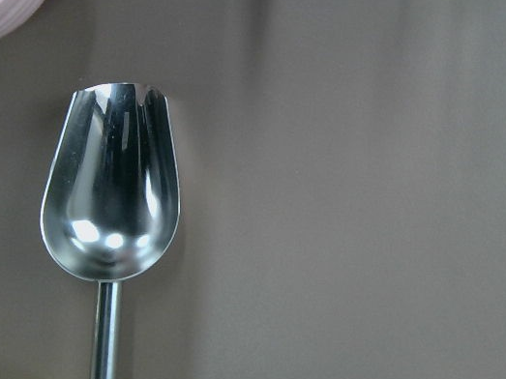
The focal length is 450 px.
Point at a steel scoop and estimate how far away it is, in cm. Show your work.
Location: (111, 187)
Edge pixels: (40, 220), (165, 251)
Apparent size = √((165 − 40)² + (251 − 220)²) = 129 px
Physical size ≈ 9.1 cm
Distance = focal length × physical size ÷ apparent size = 450 × 9.1 ÷ 129 = 31.7 cm
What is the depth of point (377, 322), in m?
0.365
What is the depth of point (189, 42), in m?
0.354
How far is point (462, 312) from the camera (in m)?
0.366
